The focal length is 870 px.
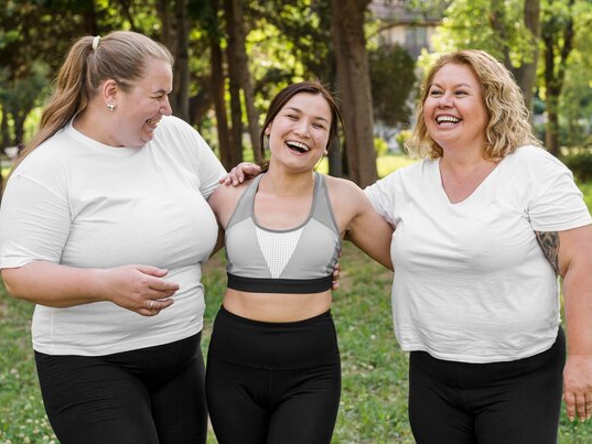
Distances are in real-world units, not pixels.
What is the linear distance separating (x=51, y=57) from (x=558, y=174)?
46.6ft

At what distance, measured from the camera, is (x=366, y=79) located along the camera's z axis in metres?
14.8

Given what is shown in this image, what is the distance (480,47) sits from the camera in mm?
12710

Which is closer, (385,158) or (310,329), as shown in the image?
(310,329)

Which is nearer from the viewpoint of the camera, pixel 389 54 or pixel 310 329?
pixel 310 329

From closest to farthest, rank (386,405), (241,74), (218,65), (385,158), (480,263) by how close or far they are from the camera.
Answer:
(480,263) < (386,405) < (241,74) < (218,65) < (385,158)

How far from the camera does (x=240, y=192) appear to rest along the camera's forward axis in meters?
3.75

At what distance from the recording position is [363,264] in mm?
12224

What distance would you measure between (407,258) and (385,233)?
1.21ft

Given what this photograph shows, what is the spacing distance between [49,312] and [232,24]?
1373 cm

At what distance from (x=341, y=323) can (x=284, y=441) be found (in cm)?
579

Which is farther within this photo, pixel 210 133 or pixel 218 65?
pixel 210 133

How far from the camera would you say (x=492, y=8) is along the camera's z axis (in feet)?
45.7

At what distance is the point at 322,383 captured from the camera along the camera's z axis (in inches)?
138

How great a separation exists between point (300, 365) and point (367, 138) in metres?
11.6

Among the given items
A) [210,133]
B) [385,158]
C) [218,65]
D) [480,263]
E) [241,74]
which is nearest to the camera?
[480,263]

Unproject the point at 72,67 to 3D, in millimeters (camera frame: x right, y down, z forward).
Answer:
(-860, -593, 3339)

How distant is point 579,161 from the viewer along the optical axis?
24.3m

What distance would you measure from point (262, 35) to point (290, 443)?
2062 cm

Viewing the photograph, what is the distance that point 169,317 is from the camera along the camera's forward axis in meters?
3.37

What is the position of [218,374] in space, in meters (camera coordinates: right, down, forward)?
(-0.31, 0.62, 3.53)

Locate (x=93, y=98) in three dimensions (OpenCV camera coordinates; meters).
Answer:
(-0.78, -0.47, 3.32)

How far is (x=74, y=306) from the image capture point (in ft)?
10.6
